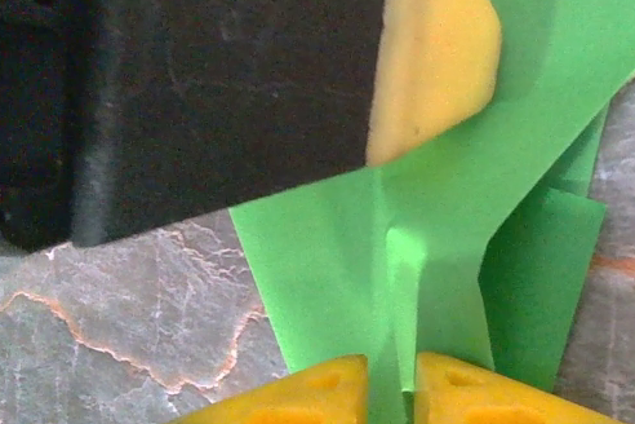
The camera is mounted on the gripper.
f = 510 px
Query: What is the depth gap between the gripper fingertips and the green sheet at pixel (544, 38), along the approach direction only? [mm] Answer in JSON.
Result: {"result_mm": 26}
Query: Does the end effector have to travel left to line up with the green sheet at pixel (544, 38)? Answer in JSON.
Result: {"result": false}
